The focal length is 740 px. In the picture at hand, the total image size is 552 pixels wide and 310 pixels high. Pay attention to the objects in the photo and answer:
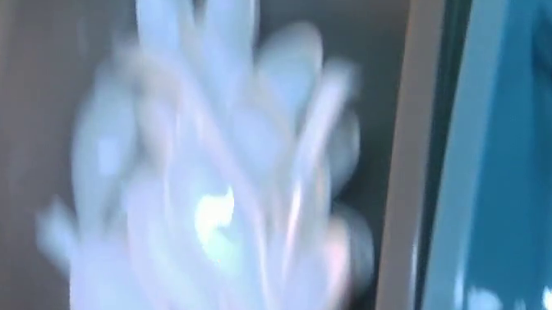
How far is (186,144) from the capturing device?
35.1 cm

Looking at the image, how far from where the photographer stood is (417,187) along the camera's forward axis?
0.265m

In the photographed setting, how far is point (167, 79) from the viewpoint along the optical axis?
0.371 metres

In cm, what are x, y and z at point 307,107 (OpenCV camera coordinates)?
(1.5, -2.3, 35.3)

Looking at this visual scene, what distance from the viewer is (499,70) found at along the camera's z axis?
0.885 ft

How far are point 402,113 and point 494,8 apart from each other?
0.051m

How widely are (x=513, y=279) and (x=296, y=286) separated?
91 mm

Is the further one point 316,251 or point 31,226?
point 31,226

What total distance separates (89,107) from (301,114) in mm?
122

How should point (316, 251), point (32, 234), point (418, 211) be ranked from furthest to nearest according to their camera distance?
point (32, 234) → point (316, 251) → point (418, 211)

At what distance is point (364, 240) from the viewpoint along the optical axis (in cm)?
33.0

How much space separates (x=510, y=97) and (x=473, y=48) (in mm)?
25

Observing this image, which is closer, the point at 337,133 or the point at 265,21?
the point at 337,133

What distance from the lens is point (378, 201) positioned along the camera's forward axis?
1.175 ft

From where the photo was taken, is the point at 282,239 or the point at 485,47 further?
the point at 282,239

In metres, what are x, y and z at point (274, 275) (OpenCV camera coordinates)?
(-0.001, 0.052, 0.321)

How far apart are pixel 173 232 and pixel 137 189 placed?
0.032 metres

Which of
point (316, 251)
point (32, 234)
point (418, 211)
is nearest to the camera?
point (418, 211)

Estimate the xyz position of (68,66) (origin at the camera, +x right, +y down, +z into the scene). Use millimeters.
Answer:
(-108, -45, 404)

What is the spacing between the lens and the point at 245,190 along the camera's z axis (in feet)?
1.107

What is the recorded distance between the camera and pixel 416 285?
10.19 inches

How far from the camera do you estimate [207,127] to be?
349mm

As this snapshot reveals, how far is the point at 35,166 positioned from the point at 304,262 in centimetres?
15.5
